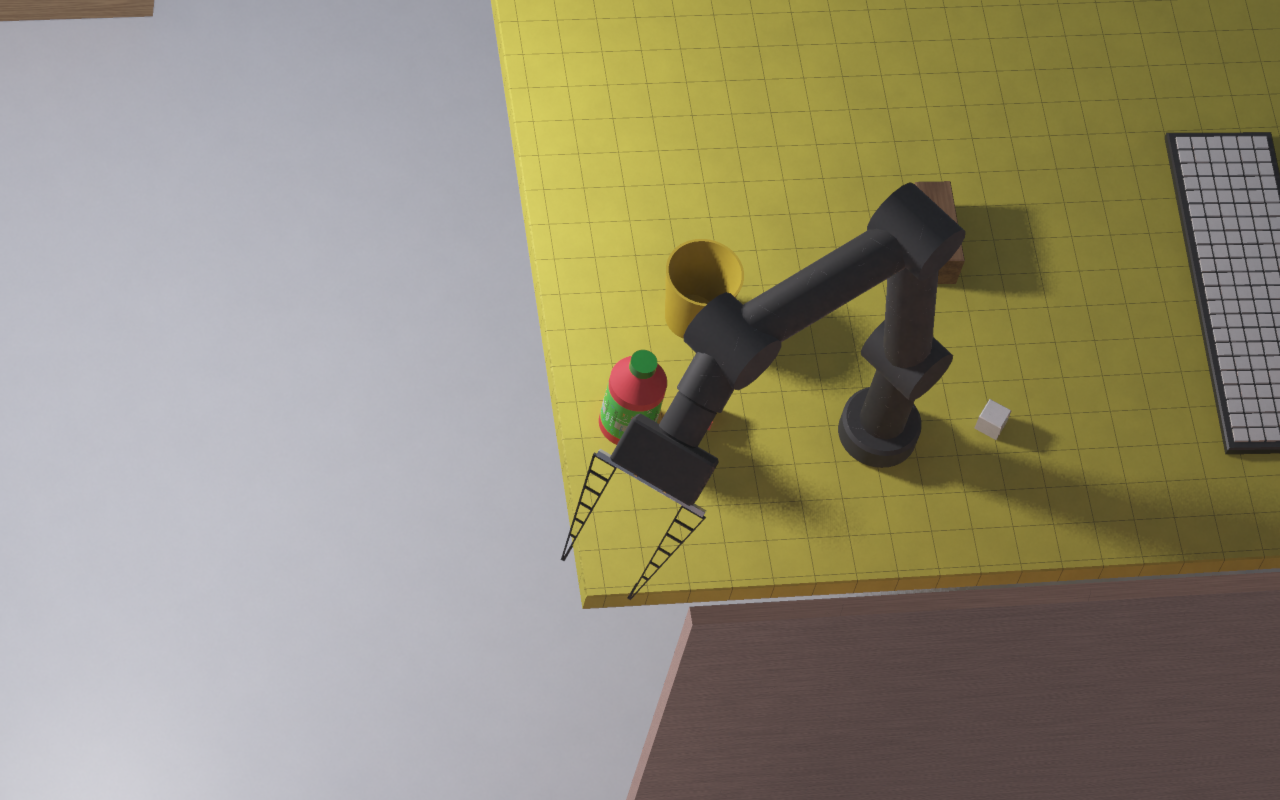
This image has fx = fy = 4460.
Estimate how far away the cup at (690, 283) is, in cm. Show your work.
Actual size ≈ 9.9 cm
Edge pixels: (665, 304), (732, 251)
Apparent size = sqrt((732 - 665)^2 + (304 - 251)^2) = 85 px
Depth = focal length * actual size / apparent size = 4460 * 9.9 / 85 = 519.5 cm
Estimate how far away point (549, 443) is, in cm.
574.8
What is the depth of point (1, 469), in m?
5.613
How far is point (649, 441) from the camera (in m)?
4.560
